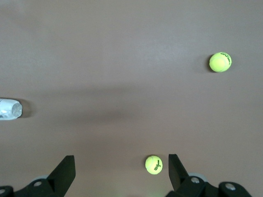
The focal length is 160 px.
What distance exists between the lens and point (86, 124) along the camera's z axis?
639 millimetres

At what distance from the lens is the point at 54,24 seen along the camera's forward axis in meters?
0.563

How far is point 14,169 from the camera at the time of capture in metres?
0.693

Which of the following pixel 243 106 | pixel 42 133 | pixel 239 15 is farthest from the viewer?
pixel 42 133

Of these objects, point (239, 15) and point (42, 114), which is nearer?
point (239, 15)

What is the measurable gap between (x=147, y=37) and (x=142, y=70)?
0.387 ft

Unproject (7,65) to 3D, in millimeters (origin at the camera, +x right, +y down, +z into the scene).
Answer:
(-478, -129, 600)

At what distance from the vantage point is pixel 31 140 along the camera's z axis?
663 mm

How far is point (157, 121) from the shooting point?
62.7cm

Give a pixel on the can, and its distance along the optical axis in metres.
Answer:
(9, 109), 0.568 metres

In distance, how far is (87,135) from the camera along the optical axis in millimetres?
649

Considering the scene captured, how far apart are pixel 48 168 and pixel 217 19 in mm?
882

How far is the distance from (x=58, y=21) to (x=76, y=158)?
540 mm

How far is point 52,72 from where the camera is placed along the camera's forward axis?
60.0 cm

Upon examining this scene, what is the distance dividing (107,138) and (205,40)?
52.1 centimetres

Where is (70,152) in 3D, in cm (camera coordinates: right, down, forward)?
(-26.2, 22.5, 66.8)

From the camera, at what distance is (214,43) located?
55.8cm

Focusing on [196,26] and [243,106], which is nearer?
[196,26]
